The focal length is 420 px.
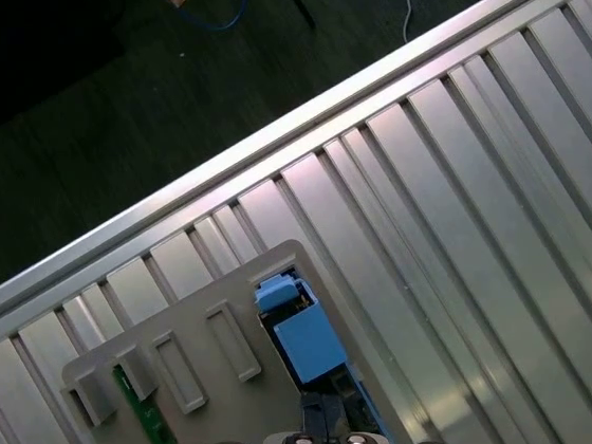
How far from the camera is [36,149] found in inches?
44.94

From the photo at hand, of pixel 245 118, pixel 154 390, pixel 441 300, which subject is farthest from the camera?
pixel 245 118

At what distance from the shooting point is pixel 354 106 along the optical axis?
13.41 inches

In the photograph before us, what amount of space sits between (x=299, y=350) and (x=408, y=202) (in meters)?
0.202

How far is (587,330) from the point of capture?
0.328 m

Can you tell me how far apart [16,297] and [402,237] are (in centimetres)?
30.5

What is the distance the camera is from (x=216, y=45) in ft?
3.895

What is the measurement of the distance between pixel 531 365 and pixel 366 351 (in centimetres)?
13.2

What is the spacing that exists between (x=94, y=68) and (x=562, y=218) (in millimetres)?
1220

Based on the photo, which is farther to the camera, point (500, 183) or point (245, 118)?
point (245, 118)

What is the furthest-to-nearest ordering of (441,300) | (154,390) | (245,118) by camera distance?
(245,118), (441,300), (154,390)

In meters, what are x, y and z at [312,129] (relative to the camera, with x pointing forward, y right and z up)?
(0.339, 0.013, 0.074)

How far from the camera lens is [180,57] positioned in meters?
1.180

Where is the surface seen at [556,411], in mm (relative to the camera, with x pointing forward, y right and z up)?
(322, 206, -150)

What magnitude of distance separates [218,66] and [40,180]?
0.580m

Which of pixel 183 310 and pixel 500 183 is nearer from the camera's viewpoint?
pixel 183 310

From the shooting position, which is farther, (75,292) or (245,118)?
(245,118)

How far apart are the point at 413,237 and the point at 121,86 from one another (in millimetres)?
1088

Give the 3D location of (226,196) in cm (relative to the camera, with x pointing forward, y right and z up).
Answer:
(32.9, -5.4, 2.0)

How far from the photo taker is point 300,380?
16.4 centimetres

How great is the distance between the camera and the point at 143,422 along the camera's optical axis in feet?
0.919

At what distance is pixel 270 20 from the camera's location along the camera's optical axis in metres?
1.199

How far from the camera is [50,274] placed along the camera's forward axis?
1.048ft
